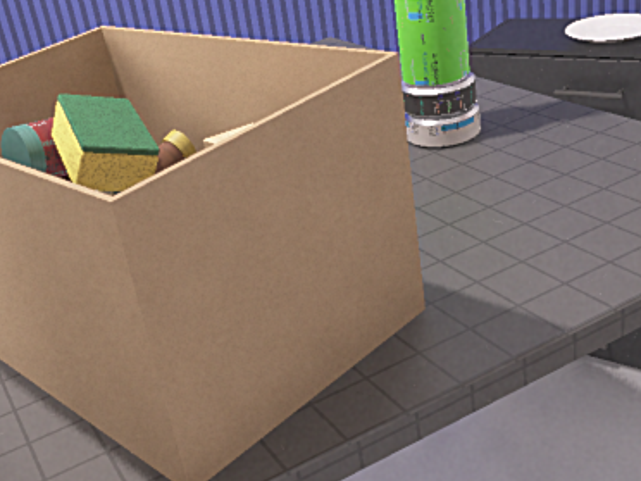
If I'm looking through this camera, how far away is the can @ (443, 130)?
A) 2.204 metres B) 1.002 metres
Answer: B
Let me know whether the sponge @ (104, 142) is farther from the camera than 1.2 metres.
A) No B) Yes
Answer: A
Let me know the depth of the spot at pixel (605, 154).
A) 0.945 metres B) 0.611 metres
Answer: A
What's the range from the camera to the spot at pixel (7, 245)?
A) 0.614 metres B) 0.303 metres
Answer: A
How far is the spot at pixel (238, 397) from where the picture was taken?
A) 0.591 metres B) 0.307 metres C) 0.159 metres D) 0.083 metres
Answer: A
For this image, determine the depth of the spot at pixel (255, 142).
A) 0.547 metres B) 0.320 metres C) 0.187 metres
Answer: A
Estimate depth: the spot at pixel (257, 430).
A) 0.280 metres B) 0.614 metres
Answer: B
